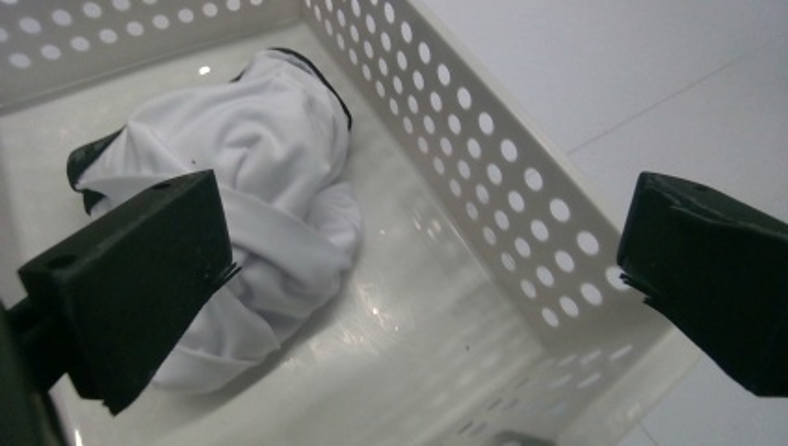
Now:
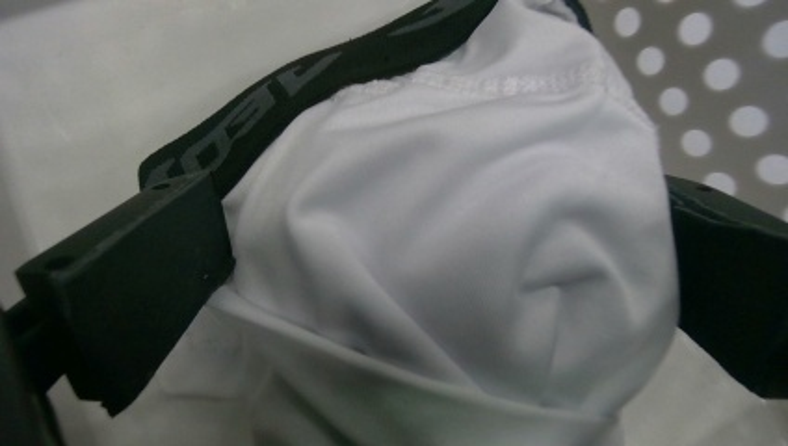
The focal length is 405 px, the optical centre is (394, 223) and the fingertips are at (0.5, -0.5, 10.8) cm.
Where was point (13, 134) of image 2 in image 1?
[14, 163]
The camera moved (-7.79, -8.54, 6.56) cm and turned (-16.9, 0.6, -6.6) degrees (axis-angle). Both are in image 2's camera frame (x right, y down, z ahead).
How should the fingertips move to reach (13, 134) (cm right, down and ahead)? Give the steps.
Match in image 1: (14, 163)
Lens distortion: small
Without the rotation = (14, 163) rotated by (16.9, -0.6, 6.6) degrees = (-20, -21)
Shift in y = -21 - 134 = -155 px
Pixels from centre = -21 - 223 = -244 px
Depth = (focal length × move down - pixels from centre × move ahead) / shift = (405 × (-8.54) - (-244) × 6.56) / (-155) = (-3458.7 - (-1600.64)) / (-155) = -1858.06 / (-155) = 12.0 cm
Right of the camera = (x - centre x) × depth / focal length = (13 - 394) × 12.0 / 405 = -11.3 cm
Down from the camera = (y - centre y) × depth / focal length = (134 - 223) × 12.0 / 405 = -2.6 cm
From the fingertips = (right, down, depth) - fingertips = (-11.3, -2.6, 12.0) - (0.5, -0.5, 10.8) = (-11.8, -2.1, 1.2) cm
Between the fingers? no
